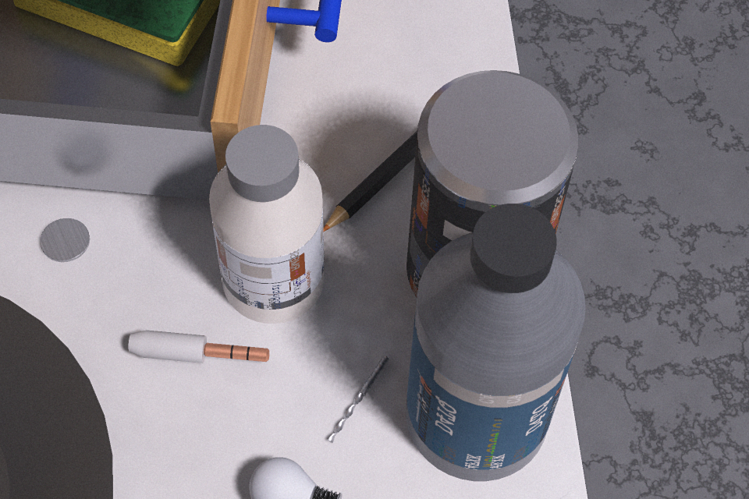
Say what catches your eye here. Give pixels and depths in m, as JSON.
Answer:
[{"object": "can", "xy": [486, 157], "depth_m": 0.565}]

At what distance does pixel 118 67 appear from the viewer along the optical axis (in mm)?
720

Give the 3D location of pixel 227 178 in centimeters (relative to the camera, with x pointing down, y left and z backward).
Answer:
(-3.0, 6.2, -59.3)

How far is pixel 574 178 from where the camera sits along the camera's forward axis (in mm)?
1499

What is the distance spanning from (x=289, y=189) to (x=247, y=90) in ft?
0.269

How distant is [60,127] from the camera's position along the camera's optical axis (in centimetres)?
64.2

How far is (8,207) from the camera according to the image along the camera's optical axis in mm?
691

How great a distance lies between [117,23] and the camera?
0.710m

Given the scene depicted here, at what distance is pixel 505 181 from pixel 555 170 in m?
0.021

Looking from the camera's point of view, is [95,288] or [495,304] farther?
[95,288]

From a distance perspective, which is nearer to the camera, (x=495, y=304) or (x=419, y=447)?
(x=495, y=304)

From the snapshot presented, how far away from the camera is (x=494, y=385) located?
0.534 metres

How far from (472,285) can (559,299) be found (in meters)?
0.035

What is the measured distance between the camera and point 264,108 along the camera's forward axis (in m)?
0.722

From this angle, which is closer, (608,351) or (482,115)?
(482,115)

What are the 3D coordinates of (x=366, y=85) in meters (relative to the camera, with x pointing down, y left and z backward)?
(-0.085, 0.004, -0.731)

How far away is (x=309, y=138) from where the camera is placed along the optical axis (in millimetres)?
714

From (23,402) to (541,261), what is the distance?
261mm
